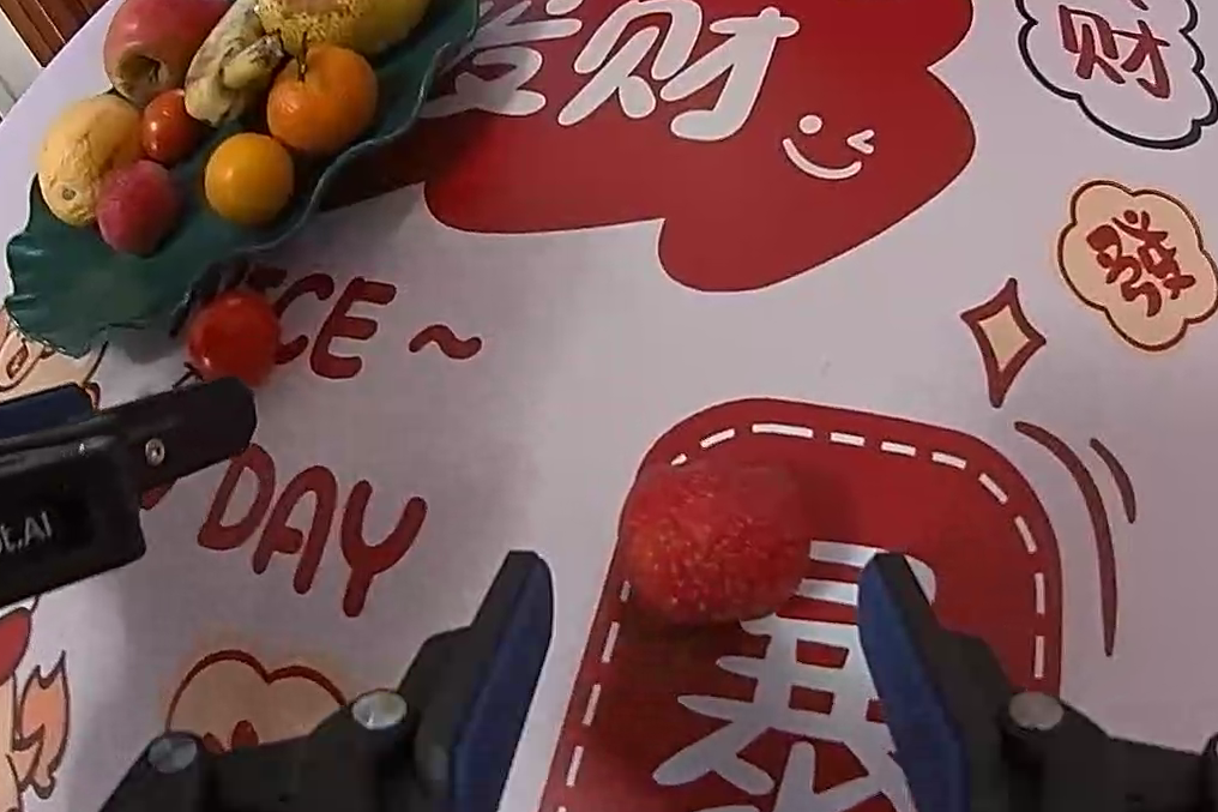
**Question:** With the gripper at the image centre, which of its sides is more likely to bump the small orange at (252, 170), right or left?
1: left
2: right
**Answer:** 1

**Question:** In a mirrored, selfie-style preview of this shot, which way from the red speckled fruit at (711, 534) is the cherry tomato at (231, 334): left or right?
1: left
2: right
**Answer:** 2

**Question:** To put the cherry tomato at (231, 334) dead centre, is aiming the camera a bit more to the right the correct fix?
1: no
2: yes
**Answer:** 1

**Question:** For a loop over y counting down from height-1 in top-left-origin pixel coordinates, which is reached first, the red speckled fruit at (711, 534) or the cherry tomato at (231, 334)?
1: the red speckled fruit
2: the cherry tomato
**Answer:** 1

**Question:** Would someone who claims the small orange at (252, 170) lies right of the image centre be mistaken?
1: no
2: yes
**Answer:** 2

